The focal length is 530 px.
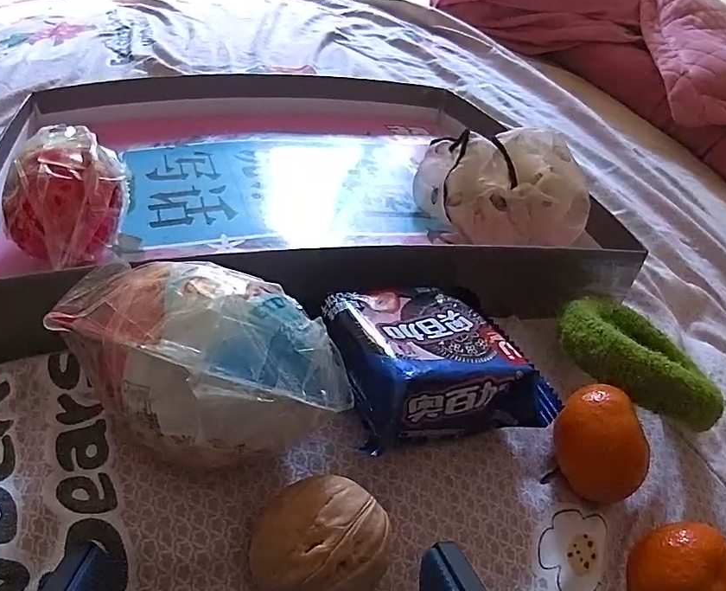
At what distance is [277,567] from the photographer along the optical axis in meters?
0.105

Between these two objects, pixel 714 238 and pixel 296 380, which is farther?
pixel 714 238

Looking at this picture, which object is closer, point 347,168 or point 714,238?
point 347,168

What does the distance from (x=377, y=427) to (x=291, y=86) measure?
0.291 metres

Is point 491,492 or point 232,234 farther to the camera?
point 232,234

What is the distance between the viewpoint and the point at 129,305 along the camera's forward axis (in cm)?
11.8

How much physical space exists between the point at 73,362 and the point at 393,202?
0.598 ft

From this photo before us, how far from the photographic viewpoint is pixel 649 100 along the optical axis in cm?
72.7

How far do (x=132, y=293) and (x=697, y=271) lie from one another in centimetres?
34.9

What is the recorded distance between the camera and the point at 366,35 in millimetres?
614

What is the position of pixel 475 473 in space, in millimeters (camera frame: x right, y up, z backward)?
(36, -53, -155)

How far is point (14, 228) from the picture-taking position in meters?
0.165

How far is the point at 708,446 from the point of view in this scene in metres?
0.195

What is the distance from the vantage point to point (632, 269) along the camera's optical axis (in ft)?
0.796

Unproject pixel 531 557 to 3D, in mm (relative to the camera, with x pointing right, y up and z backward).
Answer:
(52, -73, -138)

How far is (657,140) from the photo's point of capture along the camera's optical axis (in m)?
0.667

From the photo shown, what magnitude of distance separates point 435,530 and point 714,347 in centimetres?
22.8
